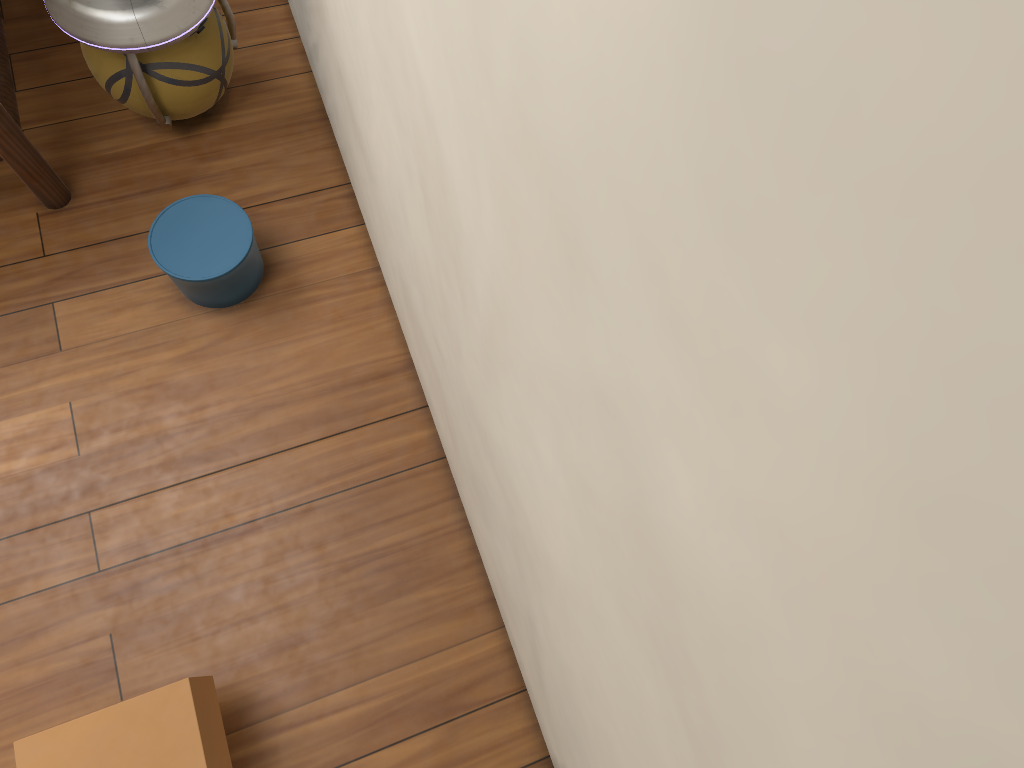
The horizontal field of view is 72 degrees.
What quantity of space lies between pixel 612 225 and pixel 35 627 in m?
1.555

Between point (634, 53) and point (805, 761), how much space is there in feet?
1.080

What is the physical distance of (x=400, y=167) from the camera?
3.199ft

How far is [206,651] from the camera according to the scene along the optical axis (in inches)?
56.05

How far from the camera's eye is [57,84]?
6.158 ft

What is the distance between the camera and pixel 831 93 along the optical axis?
196mm

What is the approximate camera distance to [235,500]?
1535mm

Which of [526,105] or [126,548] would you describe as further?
[126,548]

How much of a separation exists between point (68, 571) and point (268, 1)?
1.617m

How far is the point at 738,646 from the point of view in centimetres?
36.9

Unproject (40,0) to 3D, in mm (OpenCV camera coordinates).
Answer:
(-1312, -1067, 1972)

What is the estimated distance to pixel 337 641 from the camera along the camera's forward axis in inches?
57.21

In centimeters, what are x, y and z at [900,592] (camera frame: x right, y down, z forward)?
(12.7, 6.8, 23.2)

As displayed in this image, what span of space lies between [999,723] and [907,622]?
36 millimetres

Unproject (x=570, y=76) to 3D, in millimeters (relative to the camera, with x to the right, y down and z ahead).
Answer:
(29, -154, 356)

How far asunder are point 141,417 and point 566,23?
1524mm

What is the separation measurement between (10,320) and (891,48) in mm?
1921

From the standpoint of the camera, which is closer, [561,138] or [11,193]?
[561,138]

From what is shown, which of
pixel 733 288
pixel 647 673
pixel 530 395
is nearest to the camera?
pixel 733 288

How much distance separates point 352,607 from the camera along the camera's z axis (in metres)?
1.479

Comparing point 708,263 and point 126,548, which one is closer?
point 708,263

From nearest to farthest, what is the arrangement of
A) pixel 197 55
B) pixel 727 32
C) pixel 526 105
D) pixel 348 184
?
pixel 727 32 < pixel 526 105 < pixel 197 55 < pixel 348 184

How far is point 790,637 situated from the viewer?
313mm
